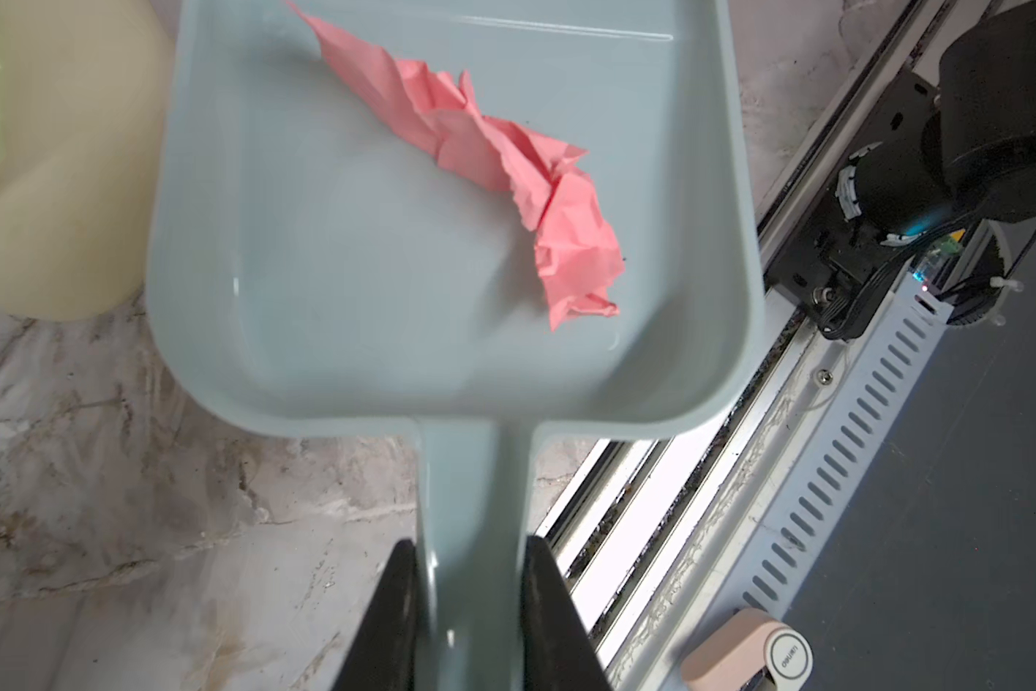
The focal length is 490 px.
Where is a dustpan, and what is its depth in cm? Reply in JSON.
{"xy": [379, 284], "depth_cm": 11.5}
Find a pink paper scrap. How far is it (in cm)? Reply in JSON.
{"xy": [478, 132], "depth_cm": 10.8}
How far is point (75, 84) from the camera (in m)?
0.23
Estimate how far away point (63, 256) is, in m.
0.26
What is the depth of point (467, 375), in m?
0.12
